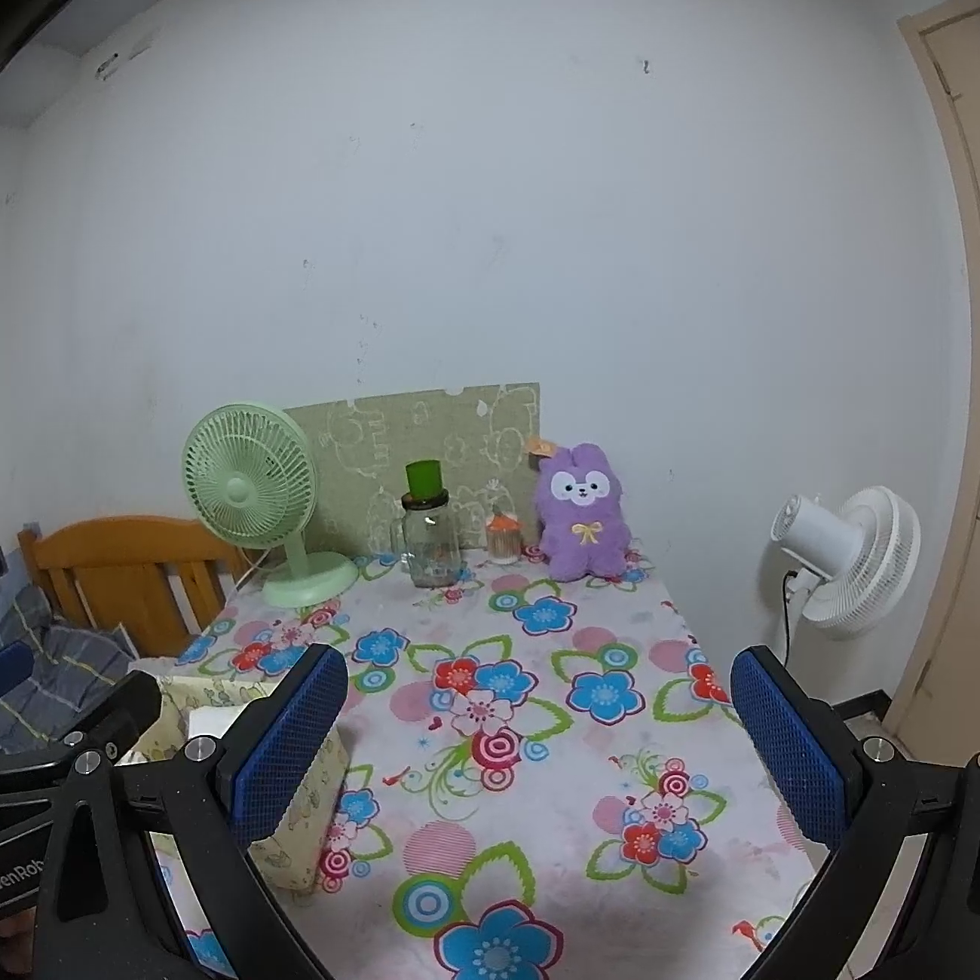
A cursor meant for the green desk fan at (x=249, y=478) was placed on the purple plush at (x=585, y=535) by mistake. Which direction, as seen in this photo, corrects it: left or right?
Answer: left
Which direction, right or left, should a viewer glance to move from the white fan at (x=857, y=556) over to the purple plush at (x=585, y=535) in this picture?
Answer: left
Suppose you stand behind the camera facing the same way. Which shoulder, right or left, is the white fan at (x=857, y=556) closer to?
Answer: right
